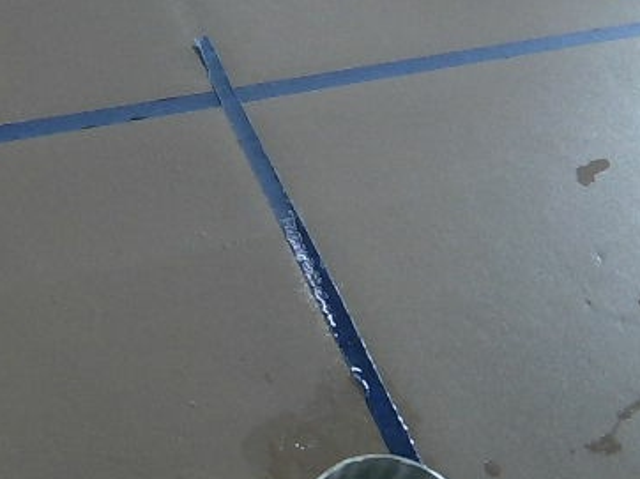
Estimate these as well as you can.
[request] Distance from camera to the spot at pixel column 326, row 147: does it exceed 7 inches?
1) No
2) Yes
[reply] 2)
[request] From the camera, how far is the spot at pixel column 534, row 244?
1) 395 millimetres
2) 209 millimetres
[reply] 1)
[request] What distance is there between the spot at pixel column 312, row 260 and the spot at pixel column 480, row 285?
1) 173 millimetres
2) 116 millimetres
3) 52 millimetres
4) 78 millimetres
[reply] 4)
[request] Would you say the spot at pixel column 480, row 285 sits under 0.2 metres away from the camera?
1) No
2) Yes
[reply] 1)
